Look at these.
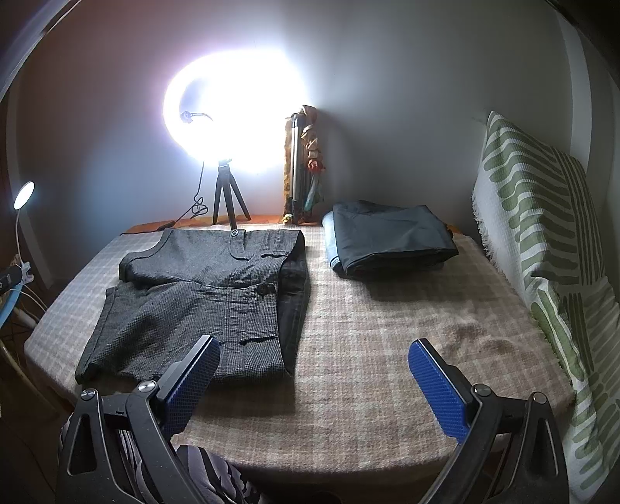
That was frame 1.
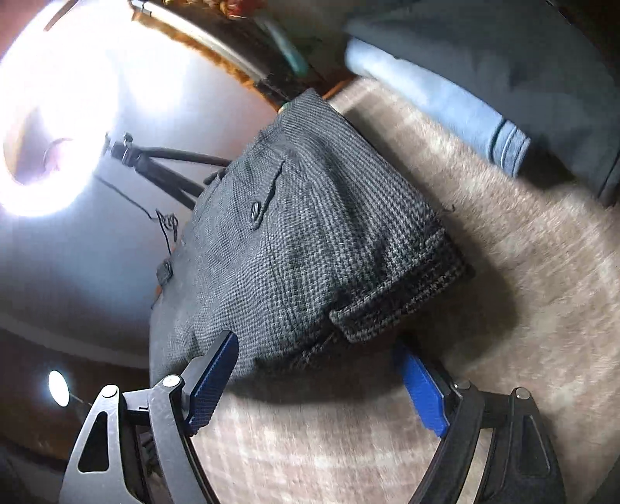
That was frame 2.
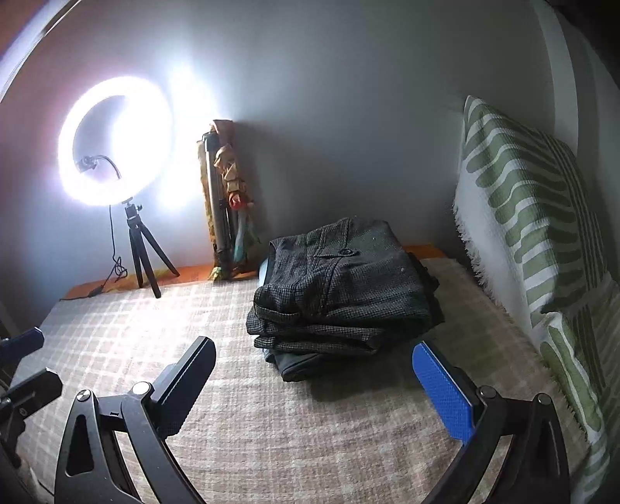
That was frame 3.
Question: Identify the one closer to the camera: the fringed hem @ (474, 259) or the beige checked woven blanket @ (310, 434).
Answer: beige checked woven blanket

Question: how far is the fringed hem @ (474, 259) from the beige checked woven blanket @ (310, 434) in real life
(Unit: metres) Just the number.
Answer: 0.46

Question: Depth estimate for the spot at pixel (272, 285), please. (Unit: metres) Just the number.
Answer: 0.28

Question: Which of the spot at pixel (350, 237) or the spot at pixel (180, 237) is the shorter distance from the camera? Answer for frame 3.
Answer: spot at pixel (350, 237)

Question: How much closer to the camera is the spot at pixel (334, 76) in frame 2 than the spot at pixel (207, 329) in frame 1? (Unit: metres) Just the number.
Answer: 0.11

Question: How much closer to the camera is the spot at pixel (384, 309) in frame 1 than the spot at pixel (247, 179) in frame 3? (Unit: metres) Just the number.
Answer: 0.08

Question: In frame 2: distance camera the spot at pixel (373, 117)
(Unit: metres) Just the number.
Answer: 0.17

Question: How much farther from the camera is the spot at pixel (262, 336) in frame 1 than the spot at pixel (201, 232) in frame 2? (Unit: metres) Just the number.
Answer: 0.05

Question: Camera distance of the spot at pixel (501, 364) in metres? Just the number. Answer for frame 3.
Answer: 0.26

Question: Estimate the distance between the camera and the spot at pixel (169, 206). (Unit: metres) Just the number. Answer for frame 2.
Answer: 0.37

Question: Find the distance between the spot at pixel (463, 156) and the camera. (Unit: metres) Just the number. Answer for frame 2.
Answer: 0.11

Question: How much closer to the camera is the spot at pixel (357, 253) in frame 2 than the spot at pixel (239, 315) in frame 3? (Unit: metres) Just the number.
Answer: 0.30

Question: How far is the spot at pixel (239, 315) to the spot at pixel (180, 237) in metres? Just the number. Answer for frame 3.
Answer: 0.26

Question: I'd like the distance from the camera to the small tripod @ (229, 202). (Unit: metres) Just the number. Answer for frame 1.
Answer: 0.59

